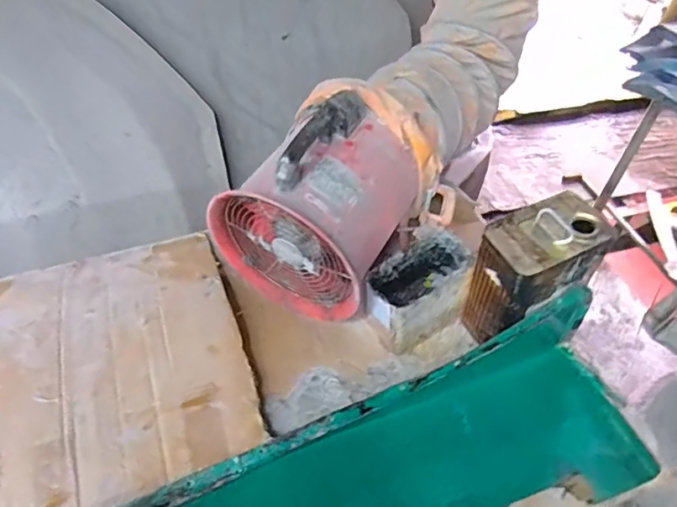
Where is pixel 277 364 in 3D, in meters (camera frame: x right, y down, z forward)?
(-0.110, 0.201, 0.919)

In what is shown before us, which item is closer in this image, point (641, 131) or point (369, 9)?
point (369, 9)

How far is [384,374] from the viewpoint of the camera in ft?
2.865

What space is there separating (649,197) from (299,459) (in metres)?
2.080

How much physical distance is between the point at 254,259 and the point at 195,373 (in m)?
0.224

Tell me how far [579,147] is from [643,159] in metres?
0.294

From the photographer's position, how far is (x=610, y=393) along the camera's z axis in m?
0.804

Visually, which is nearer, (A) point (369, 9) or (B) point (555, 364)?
(B) point (555, 364)

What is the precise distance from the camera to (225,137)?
1674mm

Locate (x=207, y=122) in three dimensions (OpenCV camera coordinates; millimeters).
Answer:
(-410, -410, 1582)

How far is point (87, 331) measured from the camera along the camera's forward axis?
86.8cm

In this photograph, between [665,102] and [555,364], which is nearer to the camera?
[555,364]

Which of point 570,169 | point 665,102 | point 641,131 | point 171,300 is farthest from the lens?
point 570,169

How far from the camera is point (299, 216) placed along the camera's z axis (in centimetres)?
72.3

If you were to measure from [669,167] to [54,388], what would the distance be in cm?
265.3

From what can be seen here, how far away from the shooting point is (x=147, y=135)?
1.581 m

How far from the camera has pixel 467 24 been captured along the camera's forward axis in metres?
1.178

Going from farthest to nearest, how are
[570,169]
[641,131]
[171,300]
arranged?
[570,169], [641,131], [171,300]

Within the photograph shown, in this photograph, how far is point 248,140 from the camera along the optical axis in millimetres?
1642

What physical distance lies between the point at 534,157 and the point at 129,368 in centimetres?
218.2

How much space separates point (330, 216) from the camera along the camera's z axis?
0.727 meters

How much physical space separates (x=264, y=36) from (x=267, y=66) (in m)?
0.094

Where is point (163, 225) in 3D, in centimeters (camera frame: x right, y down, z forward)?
(-53.8, -8.6, 155.9)
